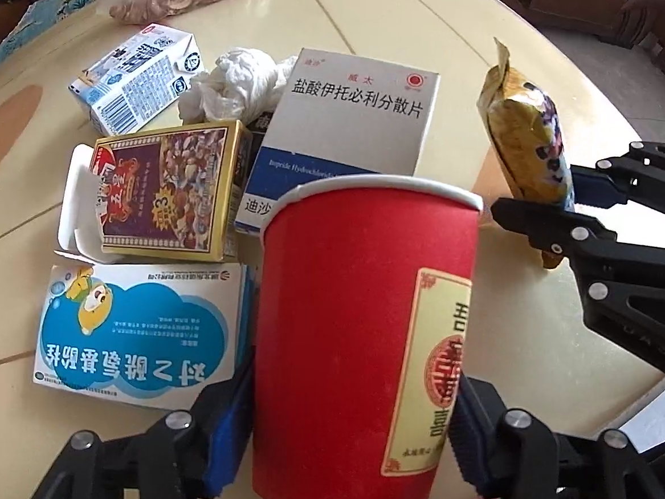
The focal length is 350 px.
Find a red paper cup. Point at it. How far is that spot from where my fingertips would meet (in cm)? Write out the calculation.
Where the fingertips would meet: at (350, 357), depth ≈ 13.1 cm
Red paper cup: at (362, 345), depth ≈ 7.5 cm
Forward = object depth − fingertip depth = 7.5 − 13.1 = -5.6 cm
Right of the fingertips ≈ 0.3 cm
Down from the fingertips ≈ -1.8 cm
Straight-line distance = √(forward² + right² + down²) = √((-5.6)² + 0.3² + (-1.8)²) = 5.9 cm
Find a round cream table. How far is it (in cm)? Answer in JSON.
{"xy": [522, 25], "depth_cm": 26.9}
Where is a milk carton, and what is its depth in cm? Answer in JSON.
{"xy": [140, 77], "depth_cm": 16.7}
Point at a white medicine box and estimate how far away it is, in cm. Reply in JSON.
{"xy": [345, 128], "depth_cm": 12.3}
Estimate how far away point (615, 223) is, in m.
0.169
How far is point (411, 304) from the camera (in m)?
0.077
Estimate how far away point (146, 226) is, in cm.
13.3
